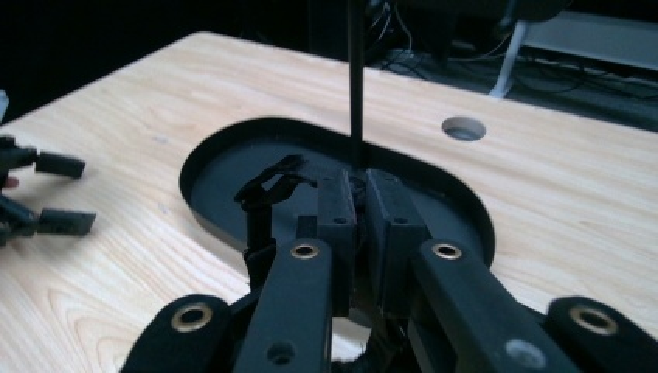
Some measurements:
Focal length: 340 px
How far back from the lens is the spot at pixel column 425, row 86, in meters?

Approx. 0.464 meters

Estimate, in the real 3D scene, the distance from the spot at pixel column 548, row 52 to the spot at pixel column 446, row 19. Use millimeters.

Approx. 637 millimeters

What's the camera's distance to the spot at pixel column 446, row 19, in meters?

Approx. 1.429 meters

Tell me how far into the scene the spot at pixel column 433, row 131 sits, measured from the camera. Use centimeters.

Approx. 39.4 centimeters

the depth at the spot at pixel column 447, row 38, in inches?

Approx. 57.8 inches

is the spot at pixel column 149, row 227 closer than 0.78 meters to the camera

Yes

